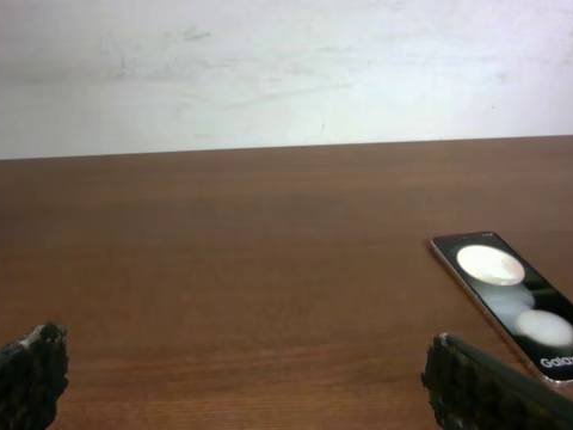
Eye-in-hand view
- camera-nearest of point column 276, row 80 and point column 426, row 292: point column 426, row 292
- camera-nearest of point column 457, row 292 and point column 53, row 358: point column 53, row 358
- camera-nearest of point column 153, row 25 and point column 142, row 325: point column 142, row 325
